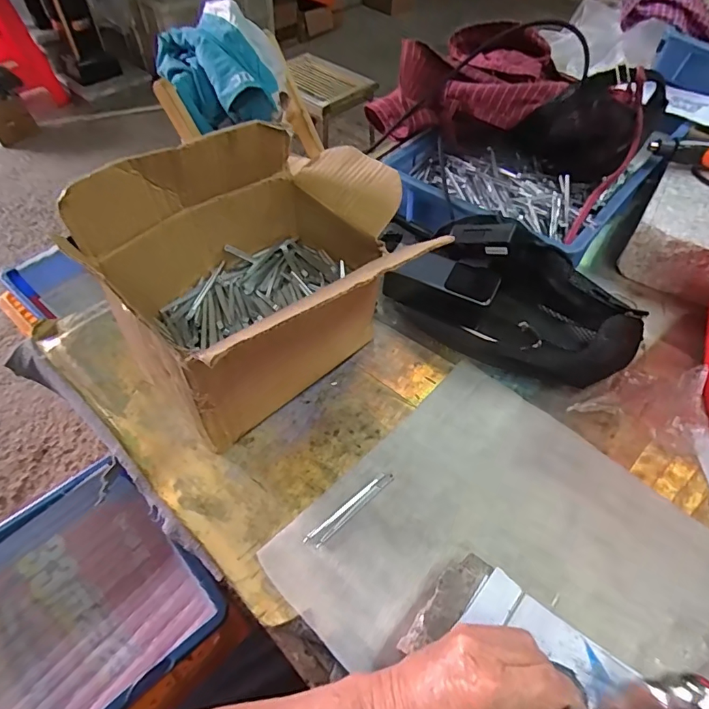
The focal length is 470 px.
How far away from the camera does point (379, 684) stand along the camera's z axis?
27.3 centimetres

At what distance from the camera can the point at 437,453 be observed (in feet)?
1.498

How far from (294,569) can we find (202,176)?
348 mm

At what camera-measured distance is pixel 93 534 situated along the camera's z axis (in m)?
0.655

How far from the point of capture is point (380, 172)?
0.435m

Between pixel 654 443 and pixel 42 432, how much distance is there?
1119 millimetres

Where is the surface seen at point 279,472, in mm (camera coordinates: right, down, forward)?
(-71, 113, 448)

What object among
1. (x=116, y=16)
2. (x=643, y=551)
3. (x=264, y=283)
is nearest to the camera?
(x=643, y=551)

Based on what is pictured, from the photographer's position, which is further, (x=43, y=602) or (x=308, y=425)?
(x=43, y=602)

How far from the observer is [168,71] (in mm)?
897

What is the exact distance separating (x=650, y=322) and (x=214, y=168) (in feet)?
1.685

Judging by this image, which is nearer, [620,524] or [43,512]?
[620,524]

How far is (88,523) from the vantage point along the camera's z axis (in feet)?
2.190

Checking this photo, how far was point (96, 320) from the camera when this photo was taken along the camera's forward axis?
555 millimetres

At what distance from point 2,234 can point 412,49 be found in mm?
1206

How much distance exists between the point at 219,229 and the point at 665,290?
54.2 centimetres

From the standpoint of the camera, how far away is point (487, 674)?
0.799 ft

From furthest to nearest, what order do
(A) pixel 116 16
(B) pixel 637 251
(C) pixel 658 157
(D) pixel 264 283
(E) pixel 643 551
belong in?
(A) pixel 116 16
(C) pixel 658 157
(B) pixel 637 251
(D) pixel 264 283
(E) pixel 643 551

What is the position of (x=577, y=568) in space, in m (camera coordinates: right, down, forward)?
(0.187, 0.180, 0.395)

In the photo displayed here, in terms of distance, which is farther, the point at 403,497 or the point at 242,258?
the point at 242,258

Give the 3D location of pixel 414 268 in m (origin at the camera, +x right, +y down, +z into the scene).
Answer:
(0.068, -0.099, 0.538)

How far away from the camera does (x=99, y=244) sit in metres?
0.379

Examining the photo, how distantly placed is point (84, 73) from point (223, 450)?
5.312 ft
